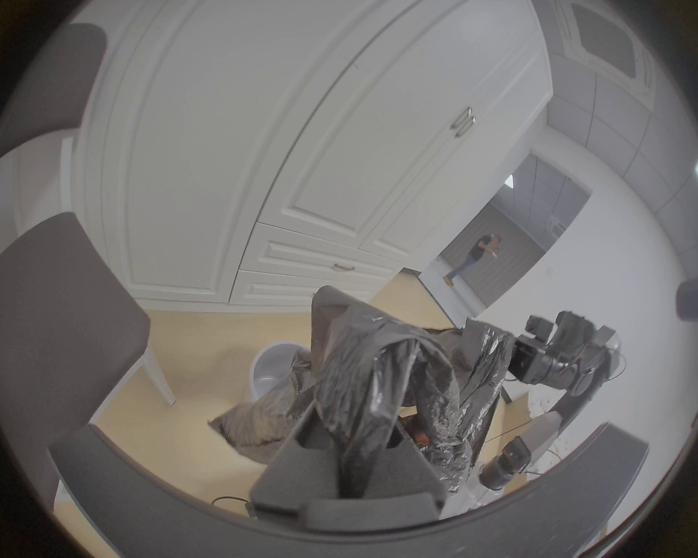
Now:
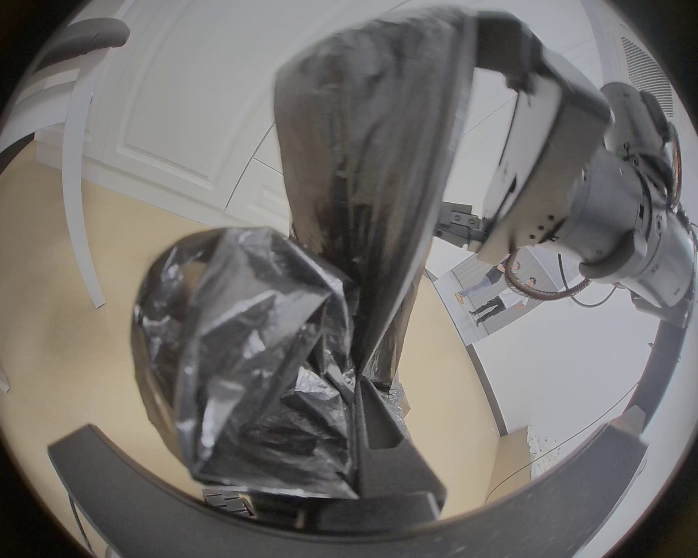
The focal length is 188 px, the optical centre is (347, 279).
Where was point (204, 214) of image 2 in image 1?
[213, 308]
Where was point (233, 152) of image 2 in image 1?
[222, 270]
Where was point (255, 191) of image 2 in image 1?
[247, 286]
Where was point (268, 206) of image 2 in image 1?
[259, 292]
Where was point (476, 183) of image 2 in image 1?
[423, 218]
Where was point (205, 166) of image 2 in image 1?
[205, 283]
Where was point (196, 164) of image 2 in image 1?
[197, 283]
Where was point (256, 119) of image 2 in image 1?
[231, 247]
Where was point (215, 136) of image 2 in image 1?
[205, 265]
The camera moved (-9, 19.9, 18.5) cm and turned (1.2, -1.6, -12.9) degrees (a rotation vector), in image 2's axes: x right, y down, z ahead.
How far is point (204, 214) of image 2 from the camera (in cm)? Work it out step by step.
Match in image 1: (213, 308)
Lens distortion: too large to triangulate
Estimated depth ≈ 45.4 cm
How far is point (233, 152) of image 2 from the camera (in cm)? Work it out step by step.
Match in image 1: (222, 270)
Lens distortion: too large to triangulate
Estimated depth ≈ 35.1 cm
